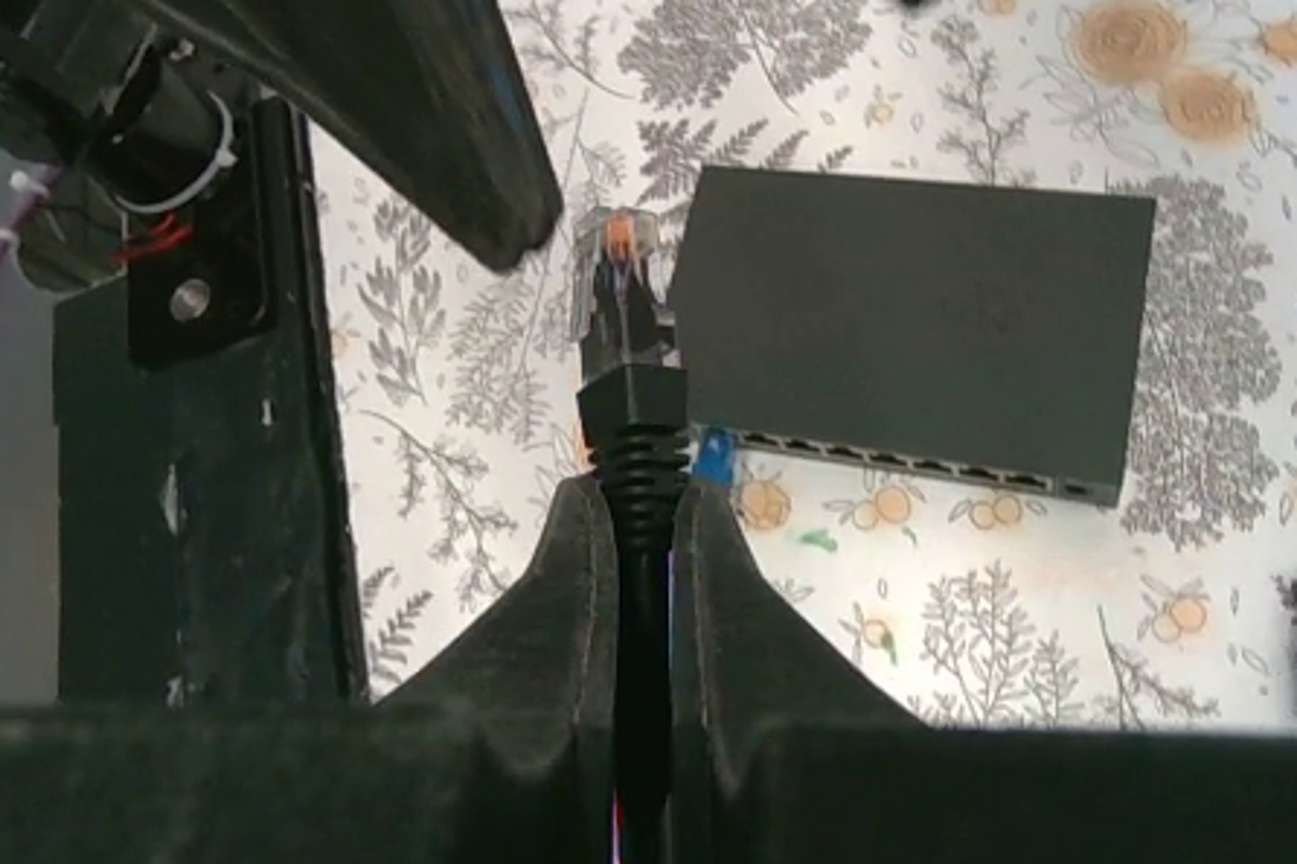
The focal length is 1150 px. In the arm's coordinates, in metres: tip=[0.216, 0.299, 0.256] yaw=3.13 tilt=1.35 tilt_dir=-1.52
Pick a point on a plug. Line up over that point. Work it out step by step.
Plug: at (620, 298)
Where the gripper would land: (653, 506)
Error right in the picture ~ 0.003 m
Error up in the picture ~ 0.018 m
Picture right, in the arm's axes = (cos(yaw), sin(yaw)) = (cos(3.13), sin(3.13)) = (-1.000, 0.012)
Picture up, in the arm's axes = (-sin(yaw), cos(yaw)) = (-0.012, -1.000)
Move = error right * picture right + error up * picture up = 0.003 * (-1.000, 0.012) + 0.018 * (-0.012, -1.000) = (-0.003, -0.018) m
Goal = tip + move = (0.216, 0.299) + (-0.003, -0.018) = (0.213, 0.281) m
Distance to move = sqrt((-0.003)**2 + (-0.018)**2) = 0.018 m
Lined up before moving (within 0.02 m)? 0.018 < 0.02, so yes
